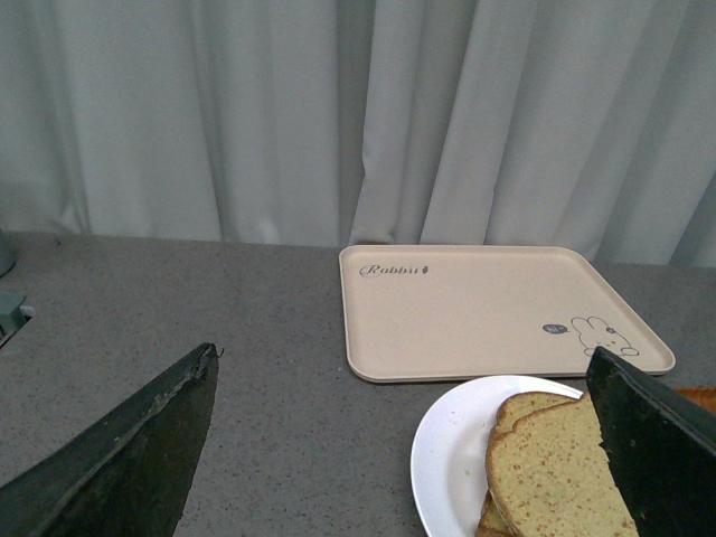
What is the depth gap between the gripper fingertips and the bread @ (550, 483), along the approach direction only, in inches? 4.8
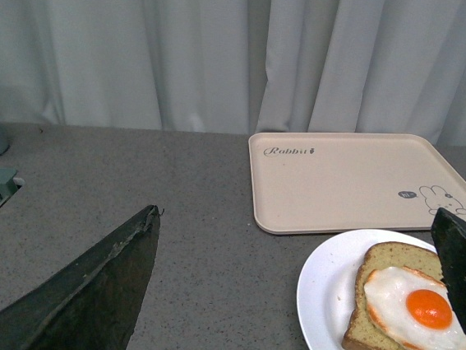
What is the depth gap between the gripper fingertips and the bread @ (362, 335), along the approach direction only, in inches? 4.2
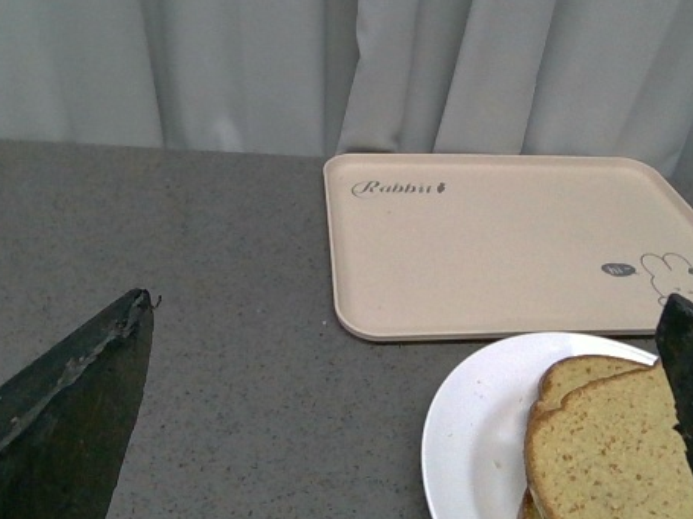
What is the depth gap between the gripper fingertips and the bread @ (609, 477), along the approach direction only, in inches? 4.9
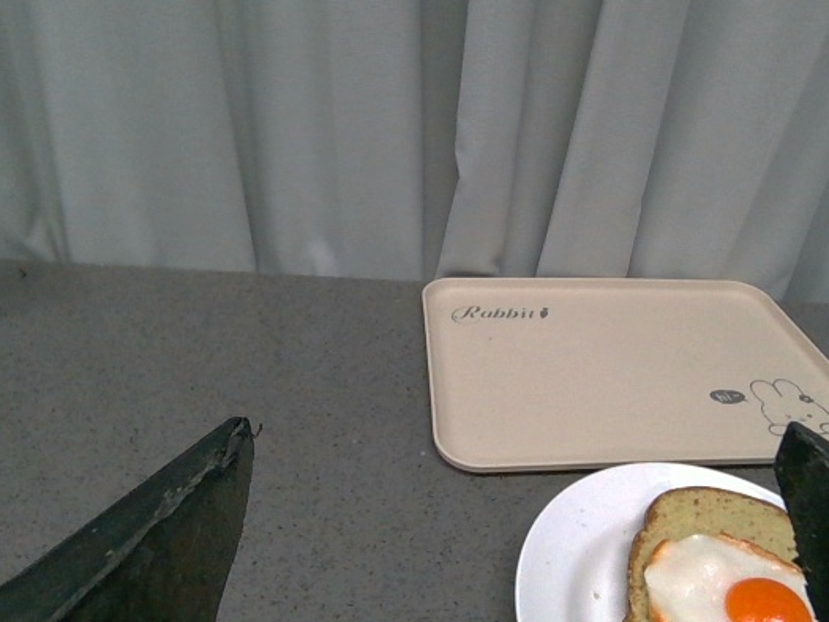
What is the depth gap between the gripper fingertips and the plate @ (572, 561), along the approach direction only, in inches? 7.1
